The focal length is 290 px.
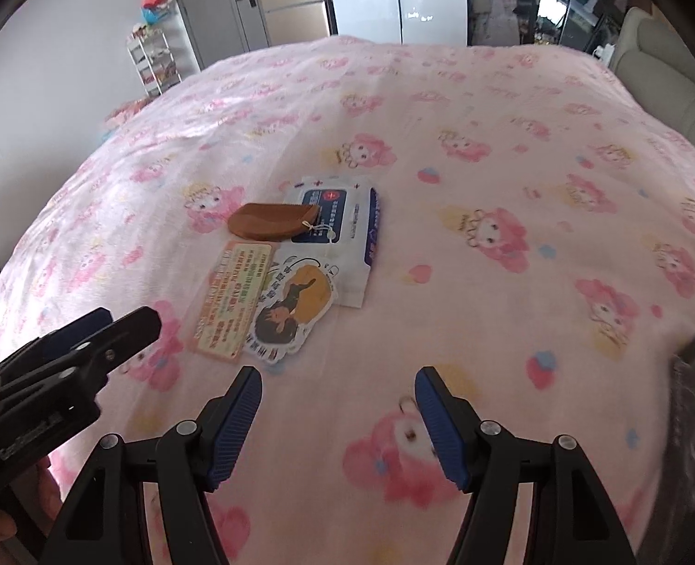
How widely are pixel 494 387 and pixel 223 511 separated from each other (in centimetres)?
20.7

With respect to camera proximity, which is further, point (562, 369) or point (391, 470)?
point (562, 369)

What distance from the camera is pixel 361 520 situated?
0.427ft

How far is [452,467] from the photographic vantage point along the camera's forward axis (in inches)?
2.53

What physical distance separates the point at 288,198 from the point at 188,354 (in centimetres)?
18.7

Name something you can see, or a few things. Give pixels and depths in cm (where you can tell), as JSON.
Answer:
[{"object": "pink blanket", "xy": [503, 131], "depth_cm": 37.5}, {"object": "grey door", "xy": [211, 14]}, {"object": "white wire shelf rack", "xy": [153, 61]}, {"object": "pale wall", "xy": [48, 71]}]

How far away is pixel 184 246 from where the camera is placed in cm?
27.4

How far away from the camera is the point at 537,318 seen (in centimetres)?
19.9

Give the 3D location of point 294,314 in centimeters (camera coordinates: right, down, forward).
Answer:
(-4.2, 2.4, 22.0)

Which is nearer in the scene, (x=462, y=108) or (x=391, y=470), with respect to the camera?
(x=391, y=470)

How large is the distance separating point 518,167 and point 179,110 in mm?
838

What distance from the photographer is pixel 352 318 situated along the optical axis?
0.216m

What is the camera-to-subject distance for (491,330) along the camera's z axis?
7.78 inches

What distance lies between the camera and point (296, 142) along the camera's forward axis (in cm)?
38.0

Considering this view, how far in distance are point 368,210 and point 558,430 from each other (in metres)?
0.256

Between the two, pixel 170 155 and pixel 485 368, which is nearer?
pixel 485 368

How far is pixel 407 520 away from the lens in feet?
0.419

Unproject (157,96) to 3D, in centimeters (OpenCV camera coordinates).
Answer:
(-153.1, -156.0, 159.2)
